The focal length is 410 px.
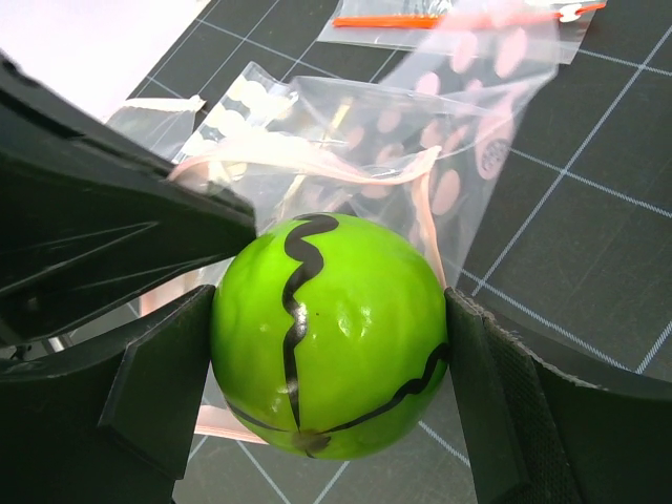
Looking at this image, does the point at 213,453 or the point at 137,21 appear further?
the point at 137,21

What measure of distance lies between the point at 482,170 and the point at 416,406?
0.262 meters

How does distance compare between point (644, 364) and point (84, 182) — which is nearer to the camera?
point (84, 182)

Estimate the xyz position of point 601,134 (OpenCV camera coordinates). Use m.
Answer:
(0.202, -0.089, 0.312)

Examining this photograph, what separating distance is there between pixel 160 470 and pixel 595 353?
0.266 metres

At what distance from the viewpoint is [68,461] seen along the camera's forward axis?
0.223 ft

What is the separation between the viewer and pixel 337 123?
41.0 centimetres

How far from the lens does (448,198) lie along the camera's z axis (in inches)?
13.15

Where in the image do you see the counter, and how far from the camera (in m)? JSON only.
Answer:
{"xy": [588, 242], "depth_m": 0.288}

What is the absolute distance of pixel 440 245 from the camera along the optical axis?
326mm

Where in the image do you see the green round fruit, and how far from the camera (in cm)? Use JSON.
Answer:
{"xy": [331, 331], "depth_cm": 10.6}

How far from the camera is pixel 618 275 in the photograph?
0.898 ft

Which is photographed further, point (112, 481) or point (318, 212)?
point (318, 212)

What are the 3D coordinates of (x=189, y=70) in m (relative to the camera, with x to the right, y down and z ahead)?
(-0.194, -0.236, 0.534)

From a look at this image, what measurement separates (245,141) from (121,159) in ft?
0.118

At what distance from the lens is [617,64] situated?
1.075 ft

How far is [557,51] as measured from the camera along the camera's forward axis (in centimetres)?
34.9

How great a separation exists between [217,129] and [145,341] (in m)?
0.418

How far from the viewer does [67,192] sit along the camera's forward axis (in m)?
0.105
